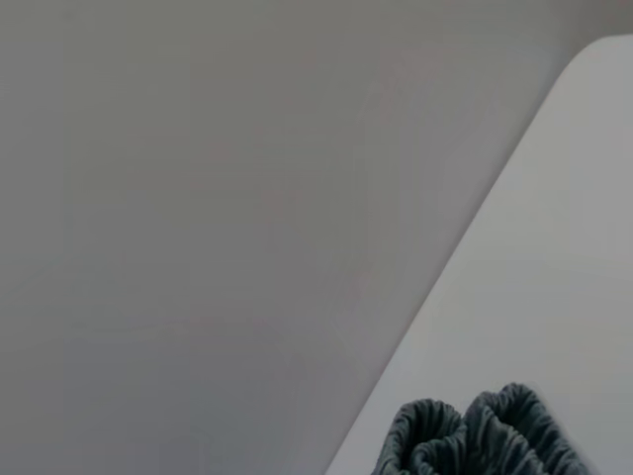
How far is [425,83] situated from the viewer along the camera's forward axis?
375 mm

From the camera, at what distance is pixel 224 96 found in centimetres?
34.1

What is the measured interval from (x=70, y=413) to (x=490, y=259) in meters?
0.275

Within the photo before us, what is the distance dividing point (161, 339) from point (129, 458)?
8.7 centimetres

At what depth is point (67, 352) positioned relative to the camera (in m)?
0.362

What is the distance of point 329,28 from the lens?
347mm

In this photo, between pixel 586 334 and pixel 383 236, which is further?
pixel 383 236

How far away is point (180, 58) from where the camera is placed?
32.9 cm

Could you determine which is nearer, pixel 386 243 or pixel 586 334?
pixel 586 334

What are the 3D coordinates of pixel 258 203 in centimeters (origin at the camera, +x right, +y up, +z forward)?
(-4.0, 2.0, 36.5)

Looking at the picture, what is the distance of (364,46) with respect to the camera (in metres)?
0.356

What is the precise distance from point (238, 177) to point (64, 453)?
20.7 centimetres

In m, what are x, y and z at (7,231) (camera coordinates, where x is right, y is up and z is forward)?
(-0.173, 0.003, 0.332)

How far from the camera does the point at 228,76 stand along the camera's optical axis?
33.8 centimetres

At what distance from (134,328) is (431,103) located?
23.2 centimetres

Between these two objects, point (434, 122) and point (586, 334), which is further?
point (434, 122)

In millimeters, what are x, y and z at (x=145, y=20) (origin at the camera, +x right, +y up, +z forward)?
(-93, 114, 318)

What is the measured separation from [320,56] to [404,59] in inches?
2.08

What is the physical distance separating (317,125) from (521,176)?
0.435 ft

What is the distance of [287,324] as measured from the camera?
1.301ft

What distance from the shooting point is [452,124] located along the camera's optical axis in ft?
1.277
